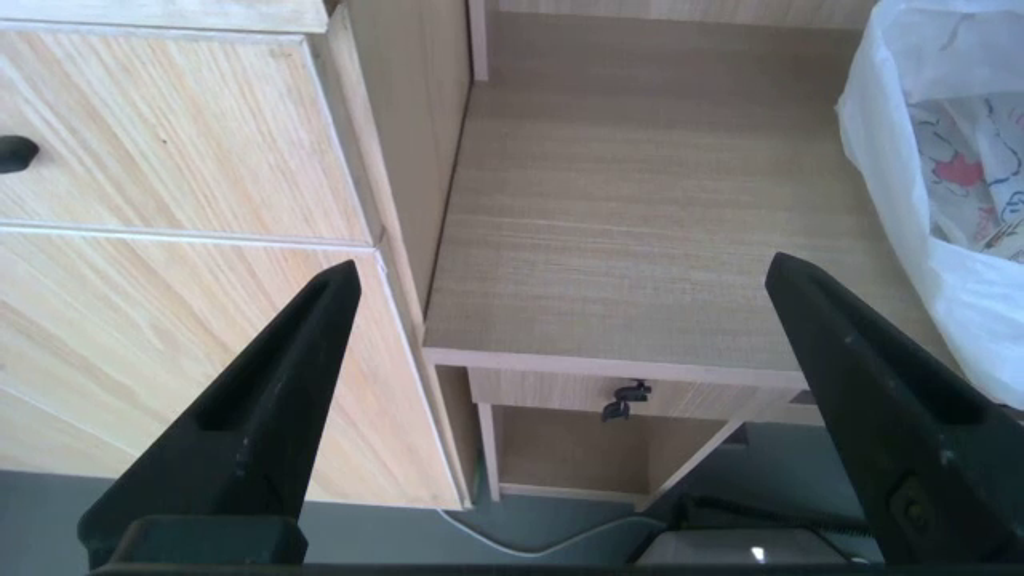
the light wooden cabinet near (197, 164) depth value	256 millimeters.
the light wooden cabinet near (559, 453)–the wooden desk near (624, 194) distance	602 millimeters.
